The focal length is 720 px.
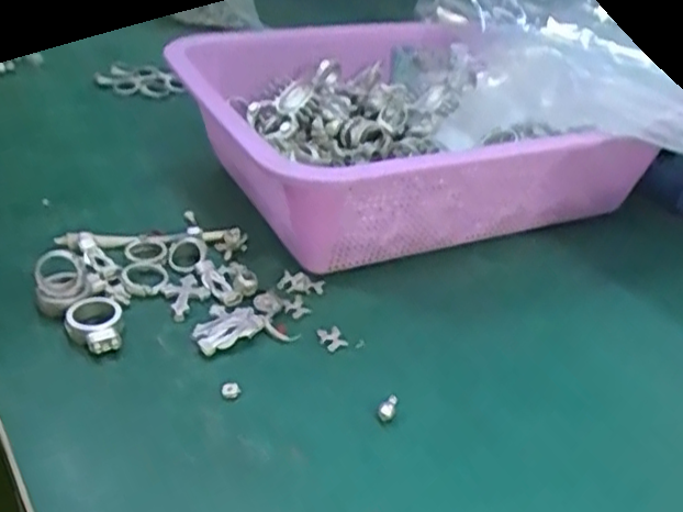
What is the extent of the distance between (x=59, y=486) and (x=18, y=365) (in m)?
0.080

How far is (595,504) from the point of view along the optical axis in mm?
291

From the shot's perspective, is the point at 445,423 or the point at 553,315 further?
the point at 553,315

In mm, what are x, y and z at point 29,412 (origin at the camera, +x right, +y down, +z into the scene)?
(-133, 67, 308)

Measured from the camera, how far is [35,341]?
0.339 m

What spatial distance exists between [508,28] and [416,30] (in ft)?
0.270

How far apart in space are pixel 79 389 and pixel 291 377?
0.094m

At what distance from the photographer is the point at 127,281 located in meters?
0.376

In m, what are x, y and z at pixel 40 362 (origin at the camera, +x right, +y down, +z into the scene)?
(-0.137, 0.048, 0.327)

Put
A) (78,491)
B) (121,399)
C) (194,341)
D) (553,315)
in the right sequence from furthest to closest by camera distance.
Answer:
(553,315) → (194,341) → (121,399) → (78,491)

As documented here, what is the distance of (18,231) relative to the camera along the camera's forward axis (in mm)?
438

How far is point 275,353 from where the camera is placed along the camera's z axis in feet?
1.155

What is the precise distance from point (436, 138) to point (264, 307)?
19.2cm

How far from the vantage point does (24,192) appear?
1.272 feet

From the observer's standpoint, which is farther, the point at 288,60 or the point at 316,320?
the point at 288,60

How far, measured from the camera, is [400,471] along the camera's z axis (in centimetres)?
30.4

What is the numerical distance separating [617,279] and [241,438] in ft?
0.839

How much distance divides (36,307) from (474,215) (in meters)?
0.246

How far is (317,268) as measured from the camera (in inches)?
15.90

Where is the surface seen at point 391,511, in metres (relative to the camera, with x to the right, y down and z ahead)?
(0.020, 0.102, 0.288)

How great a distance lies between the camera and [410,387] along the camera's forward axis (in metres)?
0.339

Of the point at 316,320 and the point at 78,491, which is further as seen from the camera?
the point at 316,320

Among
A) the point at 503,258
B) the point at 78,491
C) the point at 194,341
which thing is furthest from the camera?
the point at 503,258
